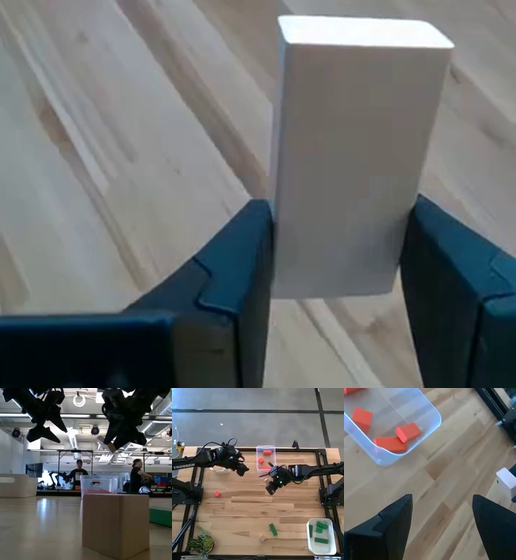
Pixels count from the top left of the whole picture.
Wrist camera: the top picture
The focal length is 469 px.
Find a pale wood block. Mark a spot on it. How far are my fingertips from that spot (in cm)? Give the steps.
Where the fingertips would meet: pixel (330, 217), depth: about 10.9 cm
Pale wood block: pixel (361, 143), depth: about 9.6 cm
Forward = object depth - fingertip depth = 9.6 - 10.9 = -1.3 cm
Right of the fingertips: about 0.5 cm
Down from the fingertips: about -1.7 cm
Straight-line distance = sqrt(forward^2 + right^2 + down^2) = sqrt((-1.3)^2 + 0.5^2 + (-1.7)^2) = 2.2 cm
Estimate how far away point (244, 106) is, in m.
0.285
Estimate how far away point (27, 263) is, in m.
0.338
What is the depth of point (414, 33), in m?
0.093
